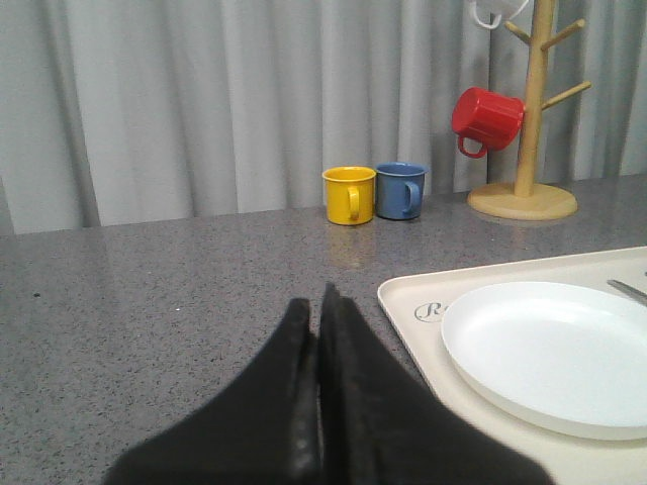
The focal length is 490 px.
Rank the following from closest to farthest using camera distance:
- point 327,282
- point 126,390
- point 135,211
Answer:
1. point 126,390
2. point 327,282
3. point 135,211

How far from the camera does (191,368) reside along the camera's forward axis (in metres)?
0.40

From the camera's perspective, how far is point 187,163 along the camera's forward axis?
733mm

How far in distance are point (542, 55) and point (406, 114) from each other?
0.647ft

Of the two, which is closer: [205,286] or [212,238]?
[205,286]

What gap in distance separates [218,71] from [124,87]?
0.419 feet

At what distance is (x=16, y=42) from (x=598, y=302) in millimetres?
727

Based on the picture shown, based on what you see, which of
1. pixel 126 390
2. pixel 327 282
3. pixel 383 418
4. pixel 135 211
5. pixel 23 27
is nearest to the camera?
pixel 383 418

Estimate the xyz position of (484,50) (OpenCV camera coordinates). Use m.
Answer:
(0.244, -0.259, 0.759)

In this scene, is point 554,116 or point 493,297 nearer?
point 493,297

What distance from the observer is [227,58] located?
2.262ft

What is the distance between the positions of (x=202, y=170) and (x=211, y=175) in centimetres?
1.5

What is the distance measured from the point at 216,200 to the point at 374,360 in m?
0.70

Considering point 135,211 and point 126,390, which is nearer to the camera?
point 126,390

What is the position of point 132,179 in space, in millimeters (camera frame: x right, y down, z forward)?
(-276, -59, 718)

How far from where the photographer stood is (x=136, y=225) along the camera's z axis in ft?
2.39

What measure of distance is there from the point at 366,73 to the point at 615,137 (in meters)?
0.45

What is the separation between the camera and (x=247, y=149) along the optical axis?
2.410 ft

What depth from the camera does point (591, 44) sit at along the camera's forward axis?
779 mm

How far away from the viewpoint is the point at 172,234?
2.266ft

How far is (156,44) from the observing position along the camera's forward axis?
0.67m

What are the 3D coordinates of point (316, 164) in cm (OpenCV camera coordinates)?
(-1.2, -8.7, 77.1)

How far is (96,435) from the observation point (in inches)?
13.21
